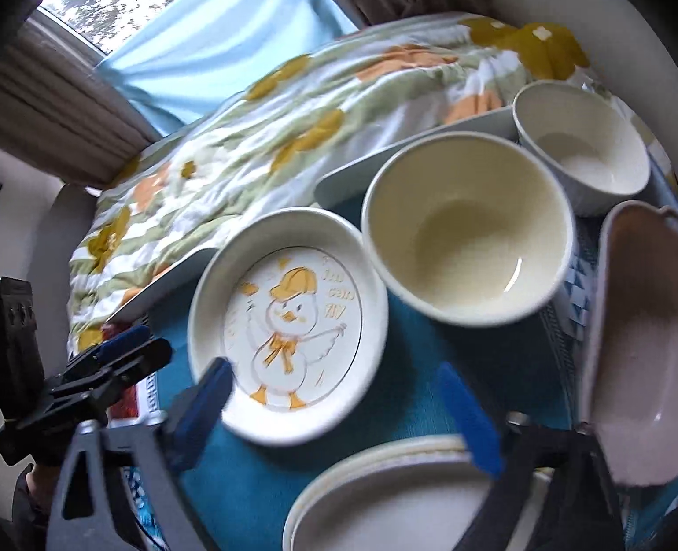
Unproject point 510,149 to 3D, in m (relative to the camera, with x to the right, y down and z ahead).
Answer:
(0.101, -0.075, 0.124)

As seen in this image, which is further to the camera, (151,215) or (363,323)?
(151,215)

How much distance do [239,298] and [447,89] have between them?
57.5 cm

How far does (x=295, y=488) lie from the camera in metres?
0.163

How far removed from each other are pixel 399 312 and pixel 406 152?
106mm

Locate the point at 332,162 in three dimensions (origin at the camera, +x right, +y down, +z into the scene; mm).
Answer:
(-12, -207, 464)

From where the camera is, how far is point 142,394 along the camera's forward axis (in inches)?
10.65

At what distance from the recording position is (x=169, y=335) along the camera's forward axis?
0.898 ft

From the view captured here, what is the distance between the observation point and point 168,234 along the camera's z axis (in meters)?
0.700

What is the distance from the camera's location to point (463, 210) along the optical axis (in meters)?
0.165

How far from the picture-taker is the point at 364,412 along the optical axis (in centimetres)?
16.8

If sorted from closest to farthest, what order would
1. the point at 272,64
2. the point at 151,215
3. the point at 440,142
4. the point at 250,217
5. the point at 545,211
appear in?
the point at 545,211 < the point at 440,142 < the point at 250,217 < the point at 151,215 < the point at 272,64

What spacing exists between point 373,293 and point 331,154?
0.381 meters

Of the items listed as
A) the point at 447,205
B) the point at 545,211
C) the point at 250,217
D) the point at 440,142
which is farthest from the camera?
the point at 250,217

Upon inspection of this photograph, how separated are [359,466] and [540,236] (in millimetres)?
159

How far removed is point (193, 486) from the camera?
195 millimetres

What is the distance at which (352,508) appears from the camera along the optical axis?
118mm

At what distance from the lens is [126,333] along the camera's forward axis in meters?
0.191

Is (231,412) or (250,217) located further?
(250,217)

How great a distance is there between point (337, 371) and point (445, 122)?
50.3cm

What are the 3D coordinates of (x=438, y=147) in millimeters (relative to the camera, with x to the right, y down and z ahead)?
(62, -80, 148)

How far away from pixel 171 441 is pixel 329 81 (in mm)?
820

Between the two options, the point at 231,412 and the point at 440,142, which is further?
the point at 231,412
